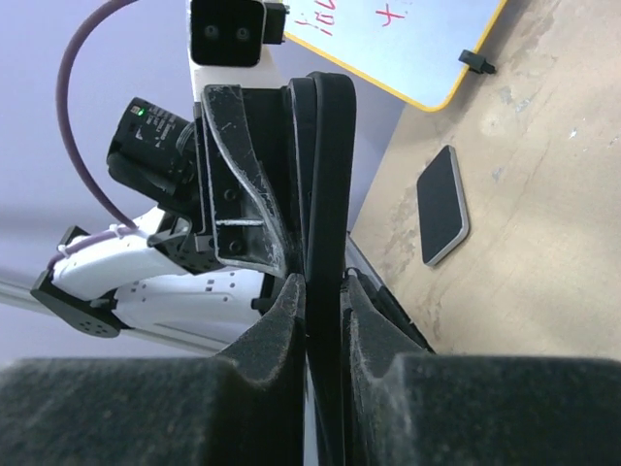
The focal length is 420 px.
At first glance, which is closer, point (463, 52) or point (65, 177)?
point (463, 52)

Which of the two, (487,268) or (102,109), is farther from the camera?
(102,109)

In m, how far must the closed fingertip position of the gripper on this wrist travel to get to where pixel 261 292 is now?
0.34

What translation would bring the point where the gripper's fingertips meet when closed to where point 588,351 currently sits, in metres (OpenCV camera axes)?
(0.168, 0.056, 0.101)

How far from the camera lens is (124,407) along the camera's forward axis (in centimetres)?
3.3

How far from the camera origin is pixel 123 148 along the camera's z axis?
0.31m

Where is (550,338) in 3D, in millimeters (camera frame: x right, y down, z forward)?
(166, 73, 281)

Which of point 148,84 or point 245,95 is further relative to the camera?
point 148,84

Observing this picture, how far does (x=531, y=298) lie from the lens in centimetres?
30.9

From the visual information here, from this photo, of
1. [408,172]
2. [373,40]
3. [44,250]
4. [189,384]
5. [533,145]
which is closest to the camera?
[189,384]

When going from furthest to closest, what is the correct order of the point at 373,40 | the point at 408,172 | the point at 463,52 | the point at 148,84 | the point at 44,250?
the point at 44,250
the point at 148,84
the point at 408,172
the point at 373,40
the point at 463,52

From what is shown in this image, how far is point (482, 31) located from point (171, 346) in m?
0.72

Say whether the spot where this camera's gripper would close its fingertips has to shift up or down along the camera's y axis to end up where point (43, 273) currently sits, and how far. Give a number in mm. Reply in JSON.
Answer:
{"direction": "down", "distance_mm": 28}

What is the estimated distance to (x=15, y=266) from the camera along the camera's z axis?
2.472 ft

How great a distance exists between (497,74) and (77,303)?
1.796ft

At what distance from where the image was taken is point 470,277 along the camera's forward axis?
388 mm

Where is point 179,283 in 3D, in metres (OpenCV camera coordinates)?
(-0.155, 0.061, 0.508)

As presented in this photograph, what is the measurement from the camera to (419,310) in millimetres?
456

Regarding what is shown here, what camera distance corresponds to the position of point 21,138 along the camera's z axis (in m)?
0.68

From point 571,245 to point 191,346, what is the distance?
2.259 feet

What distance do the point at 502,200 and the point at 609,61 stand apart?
0.437ft

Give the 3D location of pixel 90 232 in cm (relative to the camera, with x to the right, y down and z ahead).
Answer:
(-38.0, -0.1, 74.5)

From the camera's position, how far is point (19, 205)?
28.34 inches

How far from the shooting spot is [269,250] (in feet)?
0.68

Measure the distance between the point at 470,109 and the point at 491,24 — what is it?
0.09 meters

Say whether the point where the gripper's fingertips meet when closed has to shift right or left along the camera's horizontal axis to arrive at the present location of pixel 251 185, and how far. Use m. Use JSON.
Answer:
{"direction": "left", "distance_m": 0.034}

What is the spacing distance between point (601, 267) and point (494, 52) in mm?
315
